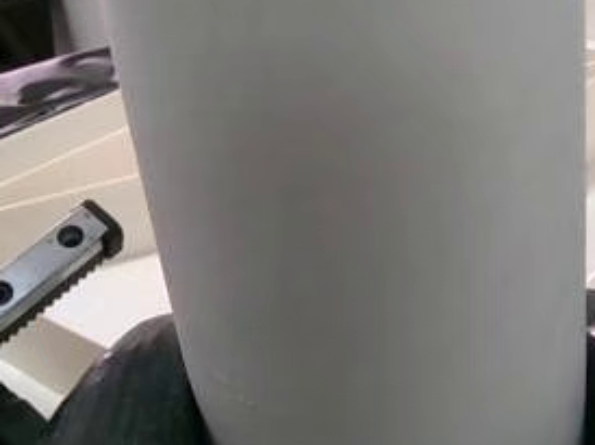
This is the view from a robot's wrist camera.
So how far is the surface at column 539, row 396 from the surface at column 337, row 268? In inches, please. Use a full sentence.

A string stretched from the surface at column 539, row 396 to the surface at column 337, row 268 would measure 0.8 in.

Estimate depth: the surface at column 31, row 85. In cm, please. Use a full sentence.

The camera is separated from the surface at column 31, row 85 by 64.6 cm.

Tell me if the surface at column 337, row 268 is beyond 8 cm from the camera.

No.

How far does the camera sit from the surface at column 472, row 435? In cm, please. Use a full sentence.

The depth of the surface at column 472, row 435 is 6.5 cm.

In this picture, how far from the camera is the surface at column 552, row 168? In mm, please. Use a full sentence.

The camera is separated from the surface at column 552, row 168 by 63 mm.

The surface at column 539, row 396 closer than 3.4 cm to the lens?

No.

